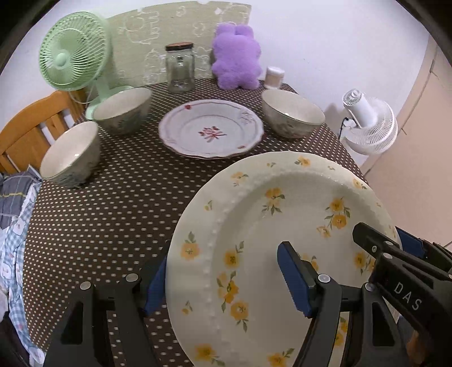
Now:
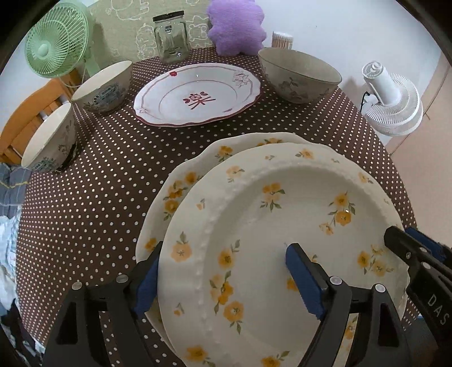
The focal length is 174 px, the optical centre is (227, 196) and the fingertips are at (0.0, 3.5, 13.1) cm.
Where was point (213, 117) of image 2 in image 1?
[232, 153]
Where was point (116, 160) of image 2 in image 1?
[145, 182]
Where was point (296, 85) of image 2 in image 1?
[291, 126]
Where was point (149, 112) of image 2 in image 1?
[175, 142]
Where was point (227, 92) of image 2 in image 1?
[236, 129]
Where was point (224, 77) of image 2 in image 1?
[231, 114]
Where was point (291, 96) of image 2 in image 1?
[286, 134]
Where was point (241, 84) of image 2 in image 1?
[247, 122]
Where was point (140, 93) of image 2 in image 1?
[162, 122]
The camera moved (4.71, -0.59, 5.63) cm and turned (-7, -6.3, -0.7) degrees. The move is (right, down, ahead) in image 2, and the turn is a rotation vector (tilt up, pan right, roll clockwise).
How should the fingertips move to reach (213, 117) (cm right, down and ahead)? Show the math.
Same point in image 1: (232, 153)
Lens distortion: small
With the camera's turn undone = (232, 153) rotated by (7, 6.3, 0.7) degrees = (253, 129)
Shift in x = 253 - 213 = 40 px
Pixels from centre = 253 - 227 = 26 px
Depth = (focal length · move right - pixels from centre · move ahead) / shift = (174 · 4.71 - 26 · 5.63) / 40 = (819.54 - 146.38) / 40 = 673.16 / 40 = 16.8 cm
Right of the camera ≈ -1.5 cm
Down from the camera ≈ -8.3 cm
From the fingertips = (right, down, depth) - fingertips = (-1.5, -8.3, 16.8) - (0.0, 3.5, 13.1) = (-1.5, -11.8, 3.7) cm
Is that point where the fingertips would close? no
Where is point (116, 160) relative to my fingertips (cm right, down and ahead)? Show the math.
Same point in image 1: (145, 182)
Lens distortion: too large to triangulate
Depth by eye ≈ 18.3 cm
Right of the camera ≈ -13.9 cm
Down from the camera ≈ -4.5 cm
From the fingertips = (right, down, depth) - fingertips = (-13.9, -4.5, 18.3) - (0.0, 3.5, 13.1) = (-13.9, -8.0, 5.2) cm
Is that point where the fingertips would close? no
